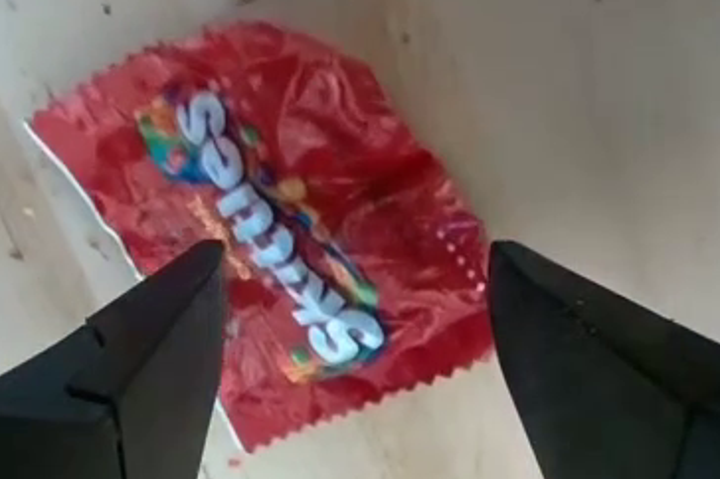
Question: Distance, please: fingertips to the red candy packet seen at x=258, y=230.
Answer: About 2.4 cm.

